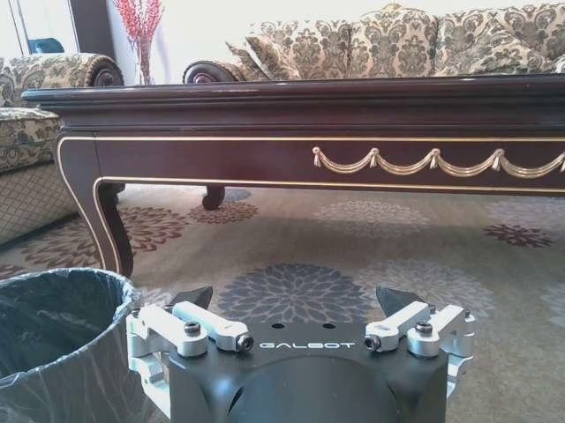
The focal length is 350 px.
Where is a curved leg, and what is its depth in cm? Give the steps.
Location: (93, 196)
Endpoints: (69, 139), (129, 275)
Apparent span = √((129 − 69)² + (275 − 139)²) = 149 px
True span ≈ 36.7 cm
Depth = focal length × true span / apparent span = 350 × 36.7 / 149 = 86.2 cm
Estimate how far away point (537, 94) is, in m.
0.556
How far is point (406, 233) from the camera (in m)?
1.248
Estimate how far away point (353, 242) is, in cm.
118.4
